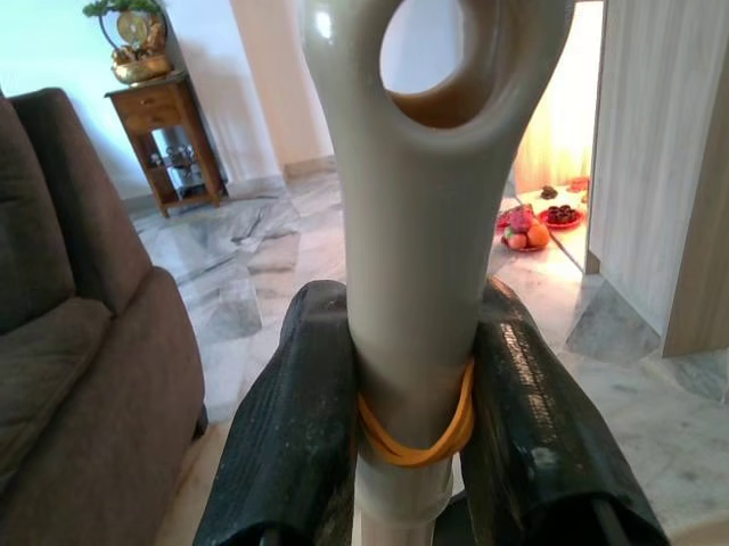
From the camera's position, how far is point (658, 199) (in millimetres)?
1034

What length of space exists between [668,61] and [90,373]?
1240 millimetres

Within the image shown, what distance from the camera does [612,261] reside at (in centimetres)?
129.7

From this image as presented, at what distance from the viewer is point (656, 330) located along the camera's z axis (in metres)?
1.14

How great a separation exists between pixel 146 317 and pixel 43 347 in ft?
0.56

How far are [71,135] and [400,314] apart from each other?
39.06 inches

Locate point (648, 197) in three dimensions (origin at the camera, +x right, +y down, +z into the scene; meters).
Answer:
(0.650, -0.174, 1.075)

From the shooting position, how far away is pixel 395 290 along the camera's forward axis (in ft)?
0.20

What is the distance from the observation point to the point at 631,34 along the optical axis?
1043 mm

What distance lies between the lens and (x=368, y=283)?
0.06 metres

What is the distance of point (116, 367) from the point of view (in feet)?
2.66

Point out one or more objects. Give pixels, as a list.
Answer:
- broom handle (423, 229)

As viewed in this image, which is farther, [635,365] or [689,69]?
[635,365]

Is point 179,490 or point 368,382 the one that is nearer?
point 368,382

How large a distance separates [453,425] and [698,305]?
47.70 inches

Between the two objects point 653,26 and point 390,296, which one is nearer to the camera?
point 390,296

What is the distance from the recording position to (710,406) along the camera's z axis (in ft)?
3.23

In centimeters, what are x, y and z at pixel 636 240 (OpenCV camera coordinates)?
(67.1, -7.9, 116.2)
